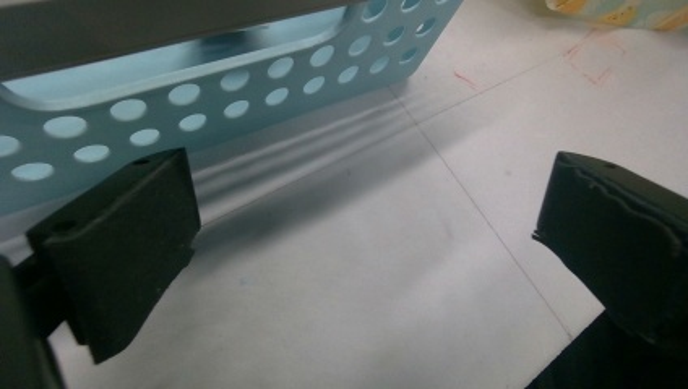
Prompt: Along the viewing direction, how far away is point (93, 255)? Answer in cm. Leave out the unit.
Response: 5.5

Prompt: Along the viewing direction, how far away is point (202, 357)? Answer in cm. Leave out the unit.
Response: 10.9

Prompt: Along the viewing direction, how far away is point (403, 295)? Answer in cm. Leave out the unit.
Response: 13.0

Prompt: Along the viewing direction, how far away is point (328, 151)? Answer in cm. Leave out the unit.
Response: 14.7

